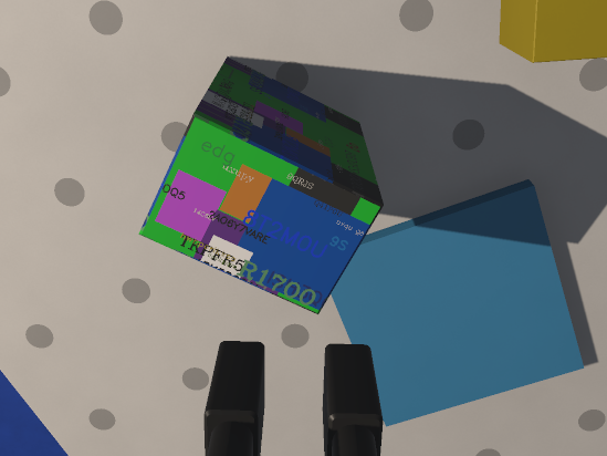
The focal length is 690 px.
Answer this for the image: the tile located at (459, 304) closer to the camera than the cube located at (585, 2)? no
What distance is there between the box located at (268, 188) and the tile located at (459, 304) (meters)? ~0.146 m
What's the distance to the spot at (436, 91) from the camera position (meters)? Estimated at 0.280 m.
Between the spot at (9, 140) and the box located at (268, 188), what's closest to the camera? The box located at (268, 188), by the look of it.
What is the distance between the cube located at (585, 2) and the spot at (285, 210), measured point to point (meters)? Close to 0.121 m.
